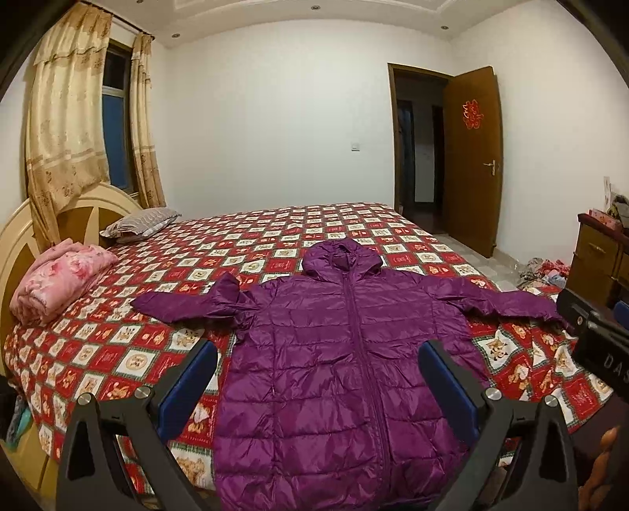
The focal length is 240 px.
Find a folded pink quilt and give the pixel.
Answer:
(59,279)

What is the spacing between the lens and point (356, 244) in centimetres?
80.5

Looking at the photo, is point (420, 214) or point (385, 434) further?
point (420, 214)

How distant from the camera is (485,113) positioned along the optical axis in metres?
1.47

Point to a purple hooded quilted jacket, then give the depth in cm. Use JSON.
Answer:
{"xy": [338, 354], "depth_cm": 38.3}

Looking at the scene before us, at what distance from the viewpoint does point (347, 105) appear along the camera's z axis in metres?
1.90

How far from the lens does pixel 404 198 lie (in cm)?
352.6

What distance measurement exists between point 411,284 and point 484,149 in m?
2.10

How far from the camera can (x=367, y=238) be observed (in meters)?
0.92

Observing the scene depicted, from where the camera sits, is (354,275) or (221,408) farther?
(354,275)

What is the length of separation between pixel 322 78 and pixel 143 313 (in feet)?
7.71

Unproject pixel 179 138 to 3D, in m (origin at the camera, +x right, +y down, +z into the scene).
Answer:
(-1.329, -1.292, 1.814)

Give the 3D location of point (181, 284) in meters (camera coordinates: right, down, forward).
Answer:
(-0.427, 0.037, 0.688)

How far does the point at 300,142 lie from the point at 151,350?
6.963 ft

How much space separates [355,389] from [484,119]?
8.164 feet

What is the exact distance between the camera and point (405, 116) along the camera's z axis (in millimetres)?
2991

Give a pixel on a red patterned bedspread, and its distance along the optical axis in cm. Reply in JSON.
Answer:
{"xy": [118, 346], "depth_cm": 40.8}

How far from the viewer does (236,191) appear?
2139 millimetres

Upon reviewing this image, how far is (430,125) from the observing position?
3094 millimetres

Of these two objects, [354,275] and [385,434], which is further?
[354,275]

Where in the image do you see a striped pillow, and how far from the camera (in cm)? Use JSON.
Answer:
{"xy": [142, 222], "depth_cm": 125.1}
